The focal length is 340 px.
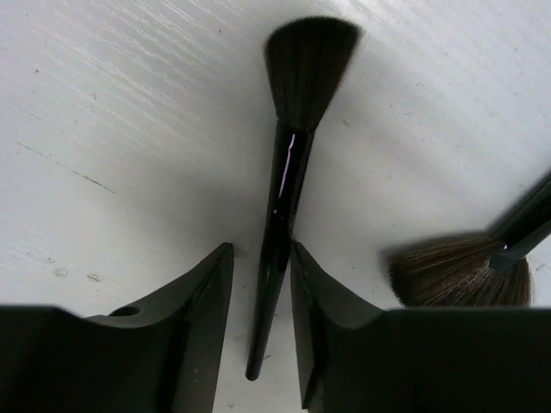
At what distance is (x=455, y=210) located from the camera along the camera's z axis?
13.8cm

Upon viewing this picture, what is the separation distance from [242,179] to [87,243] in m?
0.077

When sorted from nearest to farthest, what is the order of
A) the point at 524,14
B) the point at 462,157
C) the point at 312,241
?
the point at 524,14
the point at 462,157
the point at 312,241

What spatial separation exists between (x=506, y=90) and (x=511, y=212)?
2.05 inches

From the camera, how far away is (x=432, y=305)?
14.4 centimetres

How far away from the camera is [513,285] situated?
0.483ft

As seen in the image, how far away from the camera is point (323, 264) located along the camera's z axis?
0.153m

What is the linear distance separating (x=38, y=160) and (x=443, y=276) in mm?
168

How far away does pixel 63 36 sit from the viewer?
10.5 cm

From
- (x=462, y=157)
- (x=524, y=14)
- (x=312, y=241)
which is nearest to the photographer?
(x=524, y=14)

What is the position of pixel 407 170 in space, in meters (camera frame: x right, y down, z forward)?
(0.050, -0.016, 0.129)

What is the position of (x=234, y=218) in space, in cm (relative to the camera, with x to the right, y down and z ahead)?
(-1.7, 0.3, 14.0)

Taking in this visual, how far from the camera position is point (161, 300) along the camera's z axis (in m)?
0.083

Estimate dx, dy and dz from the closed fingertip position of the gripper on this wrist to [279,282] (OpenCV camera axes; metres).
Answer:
(0.008, 0.015, 0.002)

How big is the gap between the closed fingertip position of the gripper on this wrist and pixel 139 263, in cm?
5.7

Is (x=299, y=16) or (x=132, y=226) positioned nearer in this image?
(x=299, y=16)

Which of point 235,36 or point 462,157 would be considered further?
point 462,157

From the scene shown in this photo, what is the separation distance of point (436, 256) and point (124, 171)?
0.130 m

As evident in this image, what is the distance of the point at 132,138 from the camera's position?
4.82 inches

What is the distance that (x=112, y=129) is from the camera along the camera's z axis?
121 millimetres

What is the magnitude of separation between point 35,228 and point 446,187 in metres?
0.172

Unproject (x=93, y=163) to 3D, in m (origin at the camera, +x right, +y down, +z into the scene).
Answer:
(-0.069, -0.019, 0.127)

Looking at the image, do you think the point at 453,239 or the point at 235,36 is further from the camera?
the point at 453,239

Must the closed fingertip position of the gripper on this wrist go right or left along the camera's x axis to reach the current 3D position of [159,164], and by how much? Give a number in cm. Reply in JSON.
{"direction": "left", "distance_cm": 3.8}

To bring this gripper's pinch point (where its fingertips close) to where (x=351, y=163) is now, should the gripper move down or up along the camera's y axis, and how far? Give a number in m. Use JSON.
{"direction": "up", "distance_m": 0.035}

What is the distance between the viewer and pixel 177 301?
0.269 feet

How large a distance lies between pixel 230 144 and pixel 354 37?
2.13 inches
